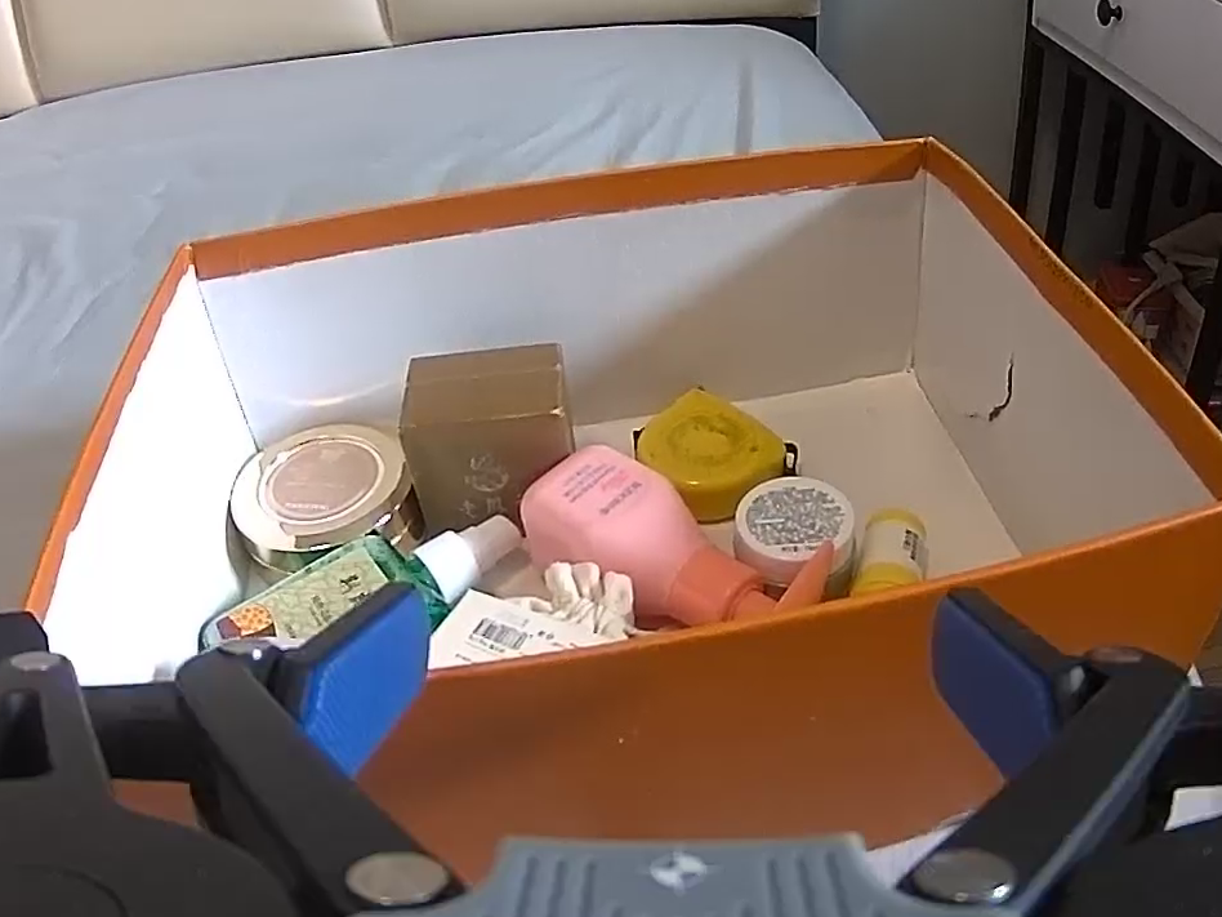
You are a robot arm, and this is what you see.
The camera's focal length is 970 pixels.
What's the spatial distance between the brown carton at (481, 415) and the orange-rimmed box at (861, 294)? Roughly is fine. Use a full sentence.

The real-world distance between the brown carton at (481, 415) and the orange-rimmed box at (861, 294) is approximately 17 centimeters.

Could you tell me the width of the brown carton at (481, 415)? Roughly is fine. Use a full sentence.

To fit around the brown carton at (481, 415), the fingers should spread 6 centimeters.

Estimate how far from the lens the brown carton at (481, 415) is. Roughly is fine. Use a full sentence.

Judging by eye, the brown carton at (481, 415) is 33 centimeters from the camera.

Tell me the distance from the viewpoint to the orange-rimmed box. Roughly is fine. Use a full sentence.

The camera is separated from the orange-rimmed box by 40 centimeters.

